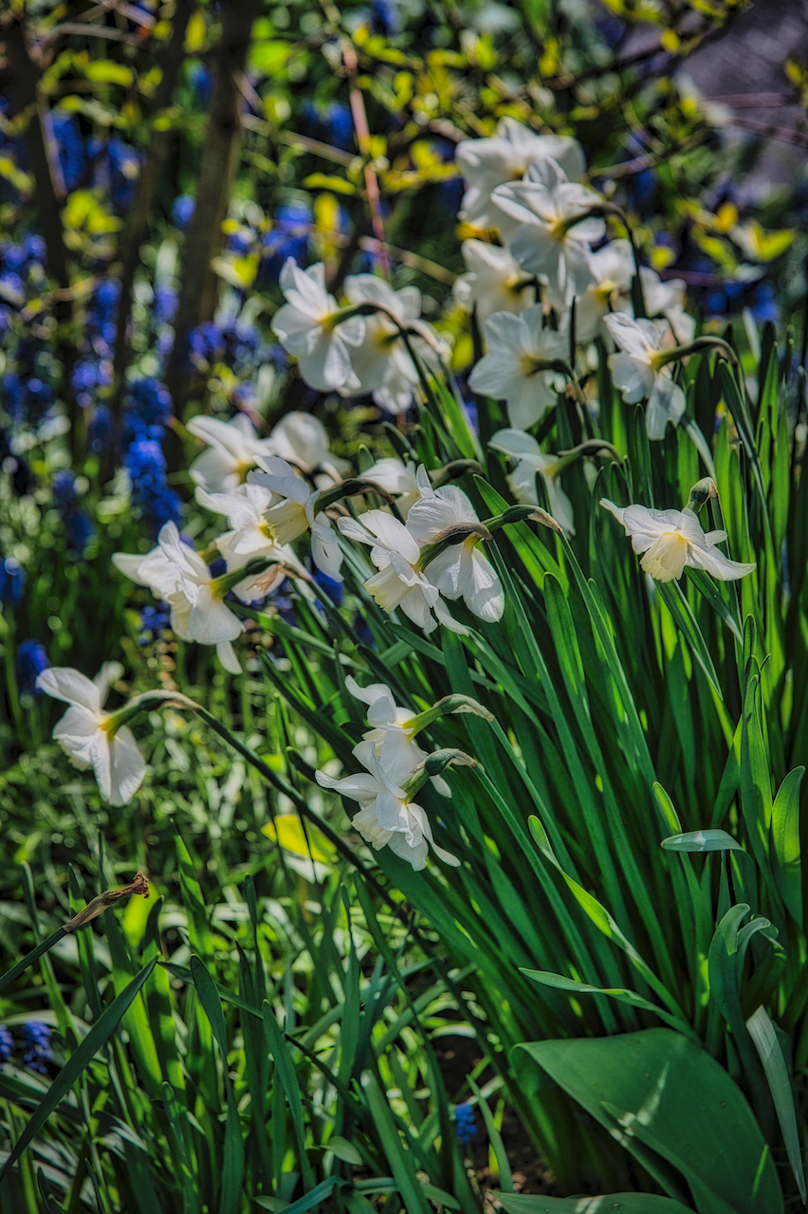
In real life, the white flower near (456, 558) is about 6.6 cm long.
